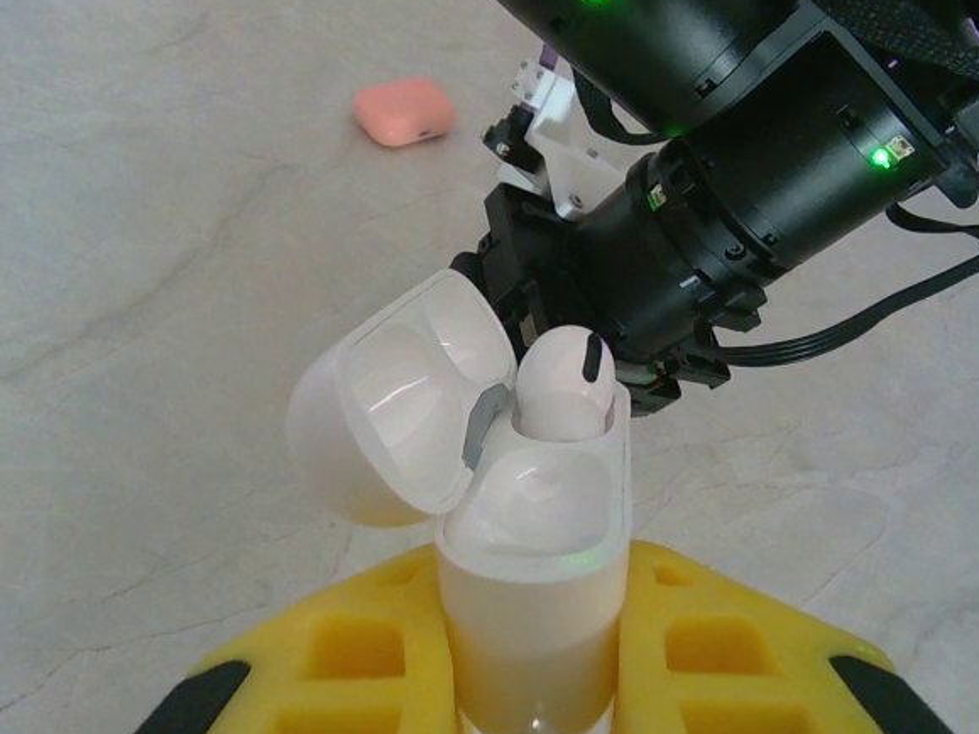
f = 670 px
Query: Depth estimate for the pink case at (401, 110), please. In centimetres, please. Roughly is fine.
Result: 41 centimetres.
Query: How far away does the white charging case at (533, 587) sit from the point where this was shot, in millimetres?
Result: 64 millimetres.
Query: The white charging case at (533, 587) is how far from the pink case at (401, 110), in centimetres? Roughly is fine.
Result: 39 centimetres.
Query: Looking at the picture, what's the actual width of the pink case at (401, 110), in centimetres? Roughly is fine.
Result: 6 centimetres.
